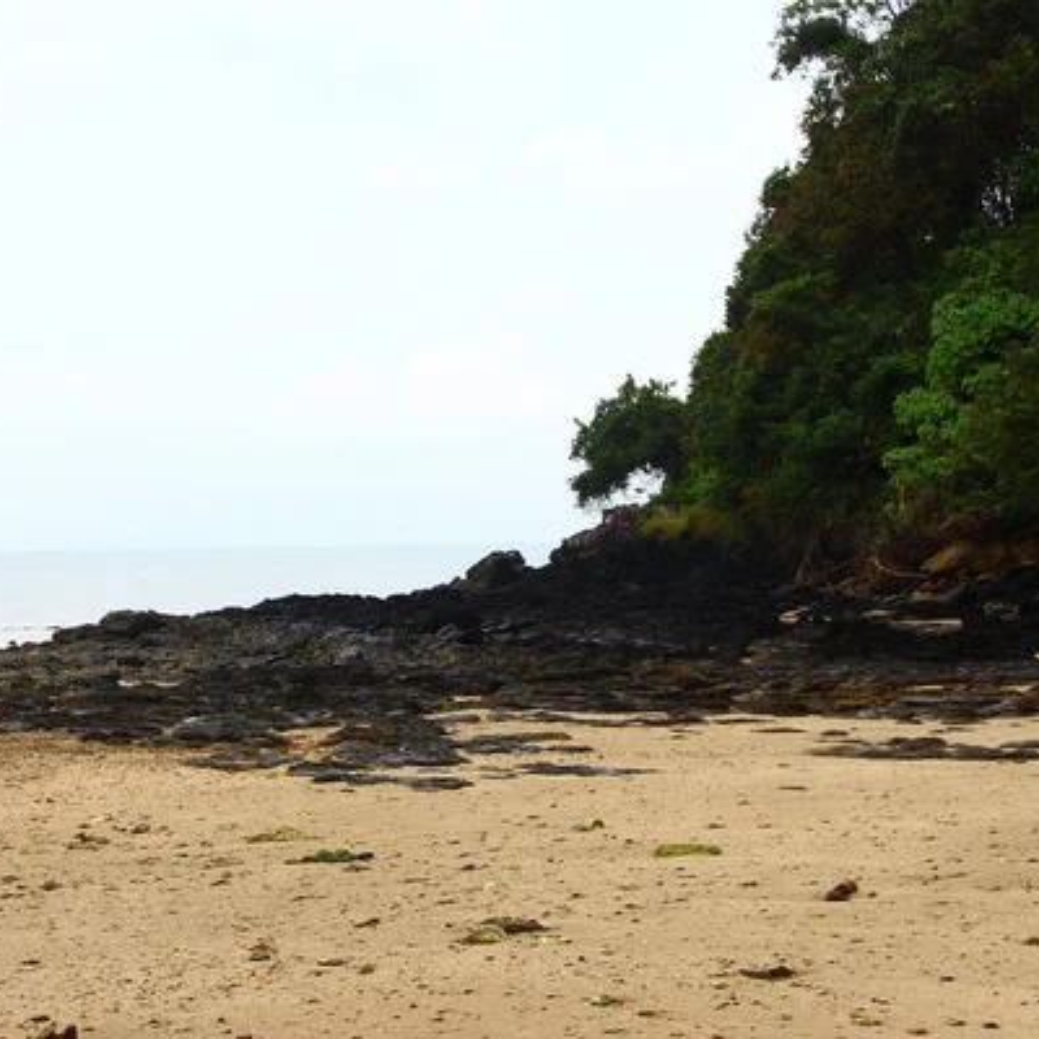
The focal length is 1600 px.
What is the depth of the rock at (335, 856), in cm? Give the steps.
Edges: (298, 857), (374, 857)
Actual span ≈ 36.6 cm
Span in pixels = 374 - 298 = 76 px
Distance from the camera = focal length · actual span / span in pixels = 1600 · 36.6 / 76 = 770.5 cm
